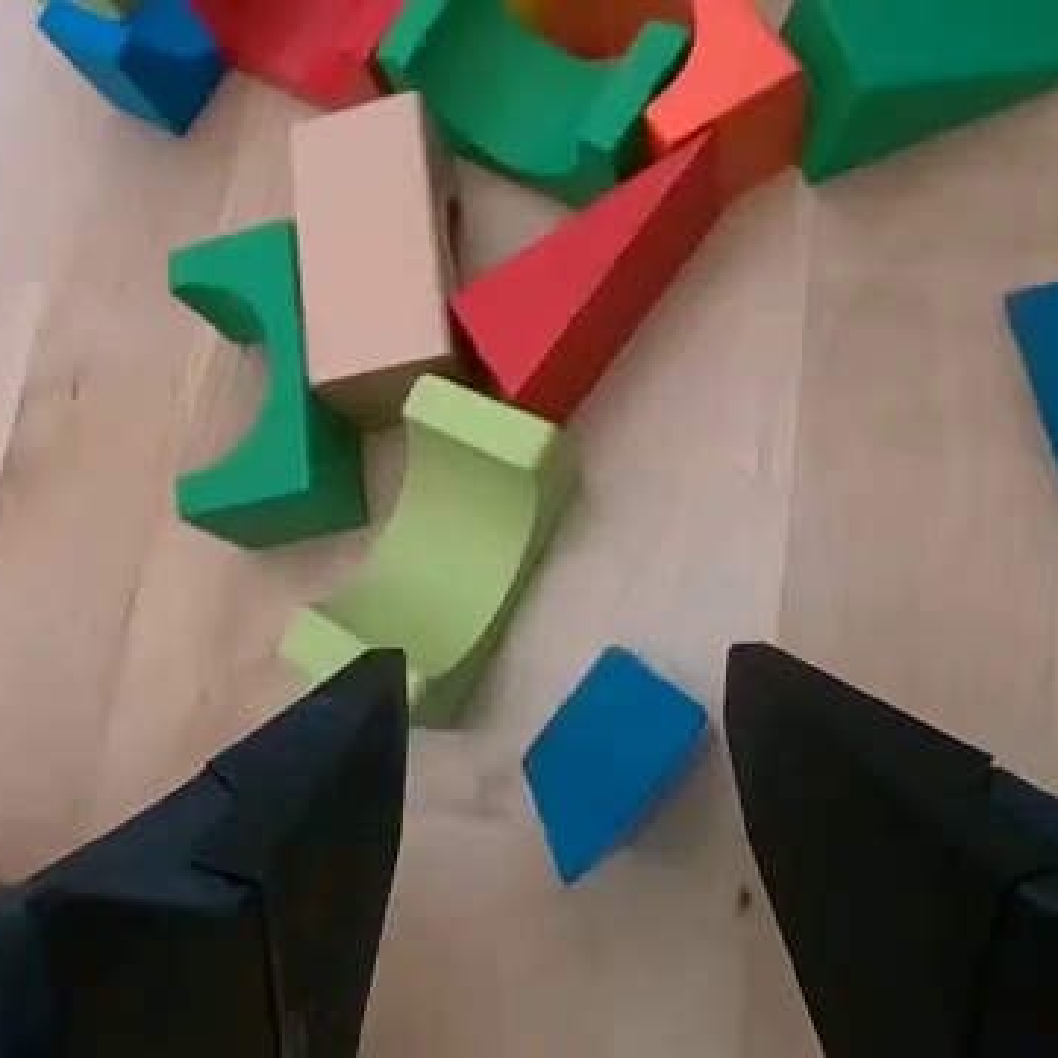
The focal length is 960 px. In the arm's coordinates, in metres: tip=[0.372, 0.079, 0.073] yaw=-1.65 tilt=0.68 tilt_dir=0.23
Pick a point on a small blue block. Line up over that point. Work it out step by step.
Small blue block: pixel (612, 753)
Spot straight below the gripper: (619, 743)
Error right in the image ≈ -0.002 m
Error up in the image ≈ -0.001 m
Image right, in the arm's axes = (cos(yaw), sin(yaw)) = (cos(-1.65), sin(-1.65)) = (-0.079, -0.997)
Image up, in the arm's axes = (-sin(yaw), cos(yaw)) = (0.997, -0.079)
Move = error right × image right + error up × image up = -0.002 × (-0.079, -0.997) + (-0.001) × (0.997, -0.079) = (-0.001, 0.002) m
Target = tip + move = (0.372, 0.079) + (-0.001, 0.002) = (0.371, 0.081) m
Length of the move = √((-0.001)² + 0.002²) = 0.002 m
Lined up before the move (within 0.02 m)? 0.002 < 0.02, so yes
